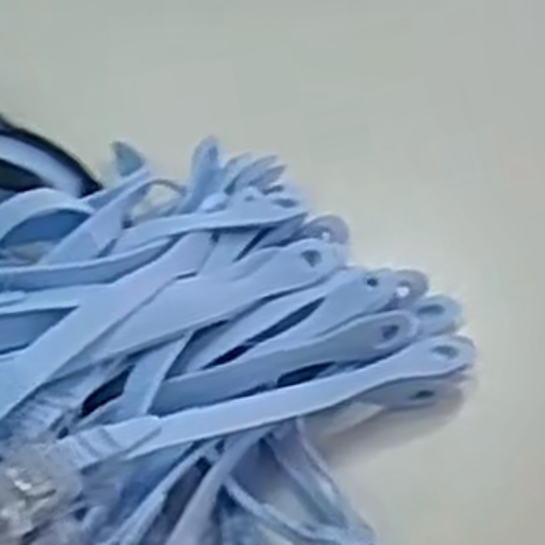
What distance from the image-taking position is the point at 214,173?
0.507 metres

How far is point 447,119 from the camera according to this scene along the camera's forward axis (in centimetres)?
68.9

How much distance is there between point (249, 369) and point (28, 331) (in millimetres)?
89

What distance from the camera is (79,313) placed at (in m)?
0.402

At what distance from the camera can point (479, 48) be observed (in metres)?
0.678

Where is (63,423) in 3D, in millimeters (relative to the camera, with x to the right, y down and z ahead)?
(-67, 48, 388)

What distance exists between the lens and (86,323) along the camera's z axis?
40.2 cm

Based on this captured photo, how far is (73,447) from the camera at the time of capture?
14.55 inches

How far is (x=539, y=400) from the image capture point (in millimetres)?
671

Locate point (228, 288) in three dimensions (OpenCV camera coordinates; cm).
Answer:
(-1.7, 0.6, 46.0)

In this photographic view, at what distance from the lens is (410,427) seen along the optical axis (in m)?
0.471

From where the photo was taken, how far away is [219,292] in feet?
1.499

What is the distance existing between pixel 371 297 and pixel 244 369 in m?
0.060

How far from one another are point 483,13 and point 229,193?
25.2cm

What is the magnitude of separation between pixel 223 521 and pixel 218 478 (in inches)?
0.55

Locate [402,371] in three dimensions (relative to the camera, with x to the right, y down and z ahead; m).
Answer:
(0.048, 0.036, 0.464)
